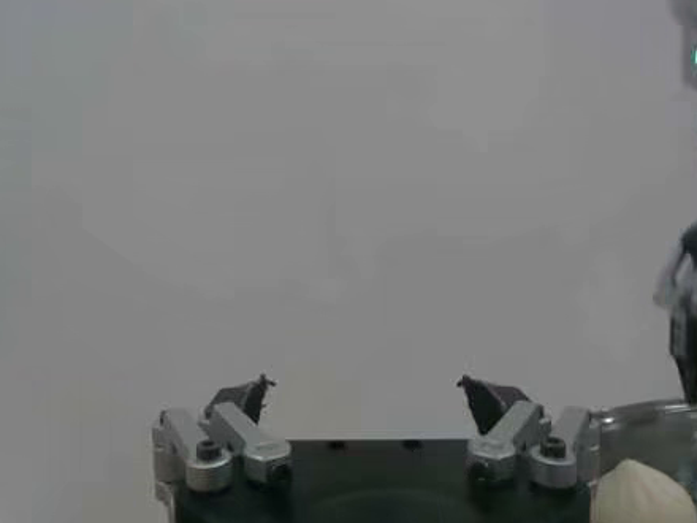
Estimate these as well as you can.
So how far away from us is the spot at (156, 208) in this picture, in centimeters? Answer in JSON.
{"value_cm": 65.6}

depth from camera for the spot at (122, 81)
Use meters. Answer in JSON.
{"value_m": 0.657}

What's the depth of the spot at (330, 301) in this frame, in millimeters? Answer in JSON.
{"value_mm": 659}

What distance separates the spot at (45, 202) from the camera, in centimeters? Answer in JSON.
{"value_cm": 65.0}

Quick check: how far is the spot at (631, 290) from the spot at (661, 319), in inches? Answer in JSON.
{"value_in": 2.0}

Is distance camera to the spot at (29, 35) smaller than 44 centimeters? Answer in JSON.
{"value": false}

